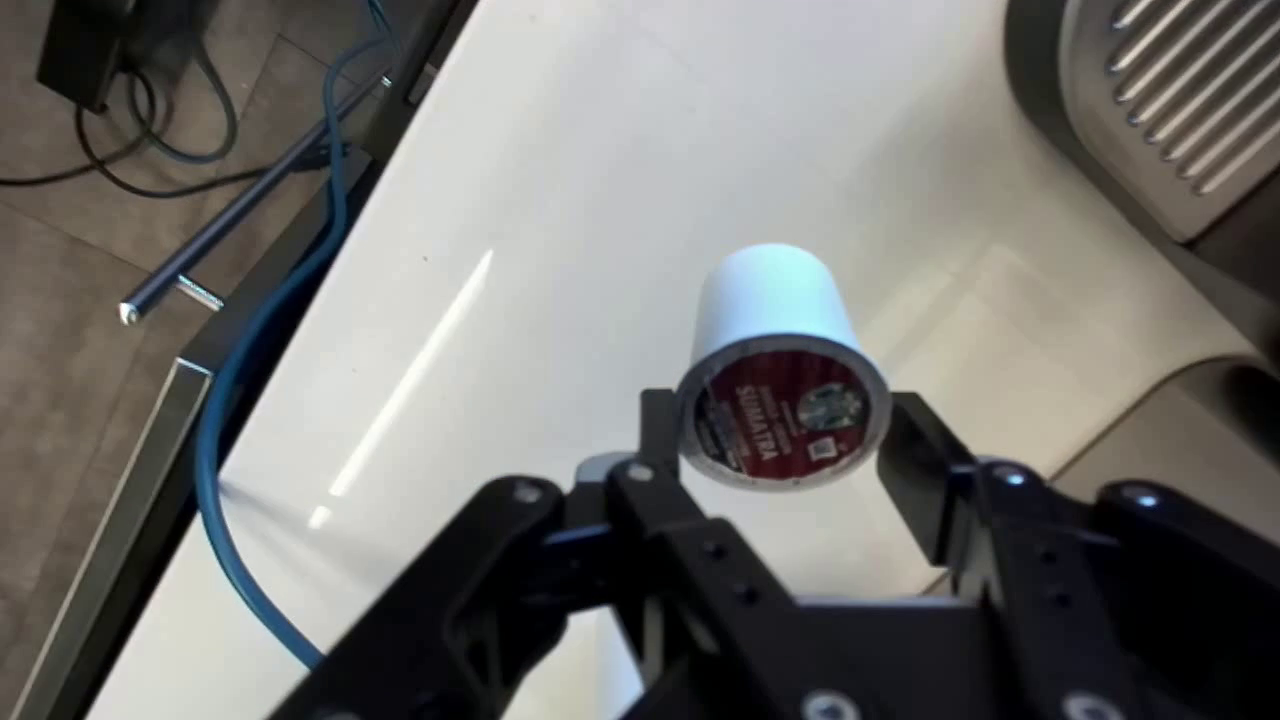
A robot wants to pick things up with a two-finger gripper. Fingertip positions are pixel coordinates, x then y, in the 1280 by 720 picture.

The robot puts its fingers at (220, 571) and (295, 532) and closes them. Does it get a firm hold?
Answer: Yes

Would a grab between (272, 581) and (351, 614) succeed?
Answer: No

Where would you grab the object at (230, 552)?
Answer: [[215, 573], [300, 528]]

